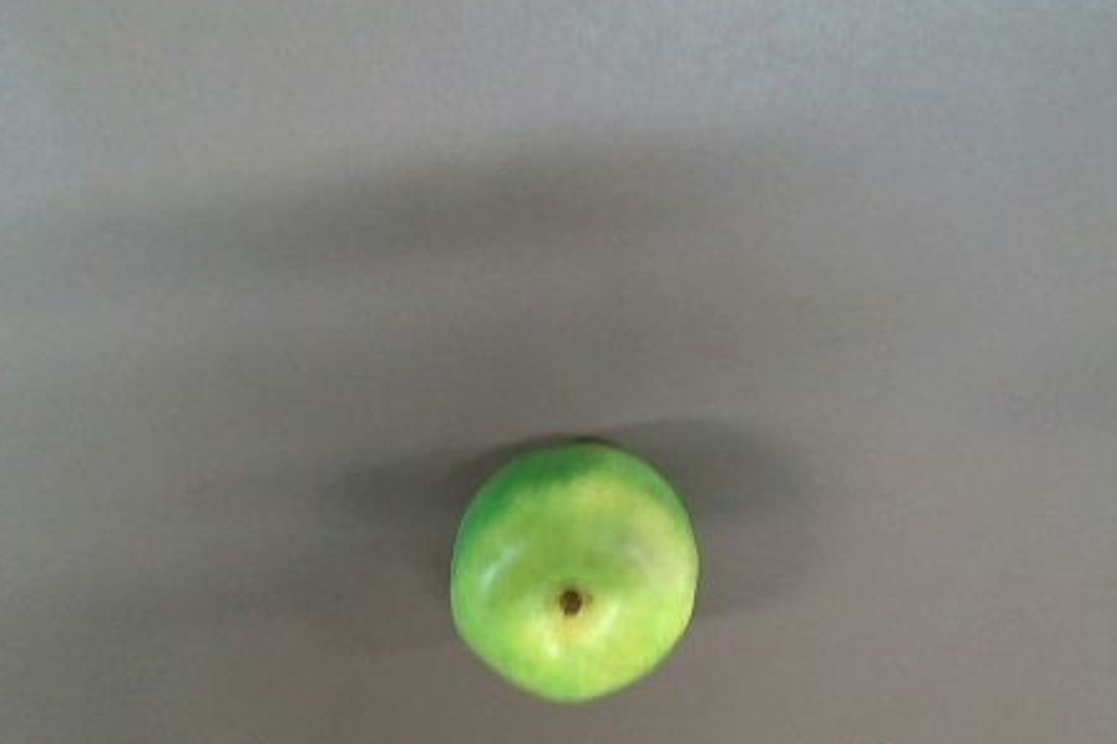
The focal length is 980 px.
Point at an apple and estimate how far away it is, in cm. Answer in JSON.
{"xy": [576, 545], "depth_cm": 29.8}
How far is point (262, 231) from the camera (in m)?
0.33
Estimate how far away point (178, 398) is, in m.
0.35
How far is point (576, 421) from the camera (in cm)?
34.7
